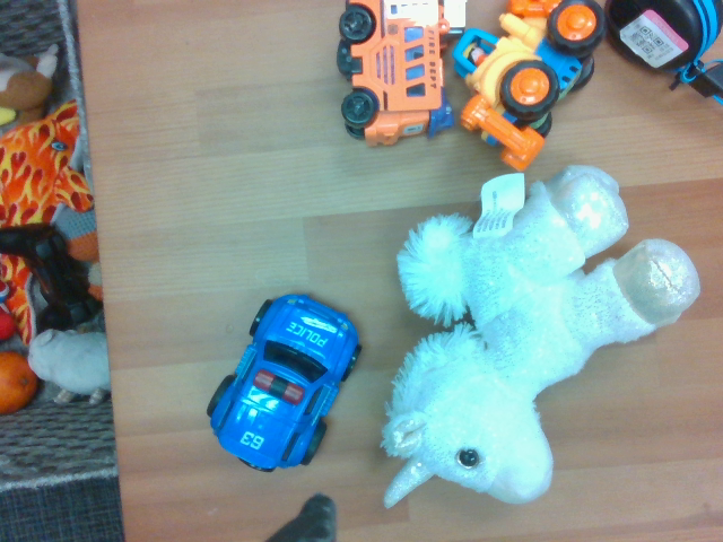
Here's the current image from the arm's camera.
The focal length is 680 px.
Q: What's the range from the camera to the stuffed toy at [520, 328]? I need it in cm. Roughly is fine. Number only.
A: 36
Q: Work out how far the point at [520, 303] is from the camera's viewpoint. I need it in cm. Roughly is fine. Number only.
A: 36
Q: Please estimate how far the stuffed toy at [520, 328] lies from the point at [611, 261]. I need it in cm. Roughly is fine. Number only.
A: 6
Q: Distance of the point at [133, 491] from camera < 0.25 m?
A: No.
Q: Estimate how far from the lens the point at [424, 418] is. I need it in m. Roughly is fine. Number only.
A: 0.37
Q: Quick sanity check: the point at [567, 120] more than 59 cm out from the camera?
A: No.
